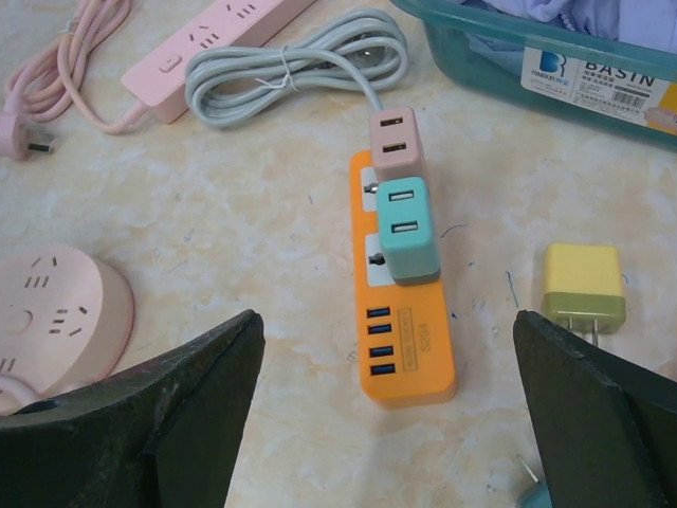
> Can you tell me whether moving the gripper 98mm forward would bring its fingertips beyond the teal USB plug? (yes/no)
Yes
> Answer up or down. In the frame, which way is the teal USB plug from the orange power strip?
Up
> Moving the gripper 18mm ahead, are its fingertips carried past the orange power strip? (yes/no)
No
